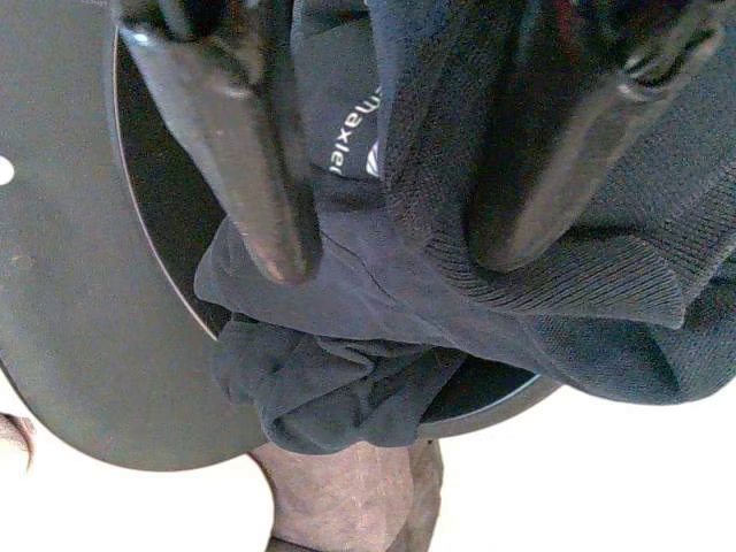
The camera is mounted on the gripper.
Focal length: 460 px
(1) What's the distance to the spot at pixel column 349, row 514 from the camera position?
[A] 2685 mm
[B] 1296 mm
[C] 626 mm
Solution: C
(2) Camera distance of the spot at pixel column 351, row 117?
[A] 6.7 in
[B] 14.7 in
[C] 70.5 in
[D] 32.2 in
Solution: A
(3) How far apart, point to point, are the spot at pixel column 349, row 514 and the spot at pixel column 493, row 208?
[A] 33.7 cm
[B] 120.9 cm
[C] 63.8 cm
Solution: C
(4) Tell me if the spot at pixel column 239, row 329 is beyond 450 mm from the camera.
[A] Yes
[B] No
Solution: B
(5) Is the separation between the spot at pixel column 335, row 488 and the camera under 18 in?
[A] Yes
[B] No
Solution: B
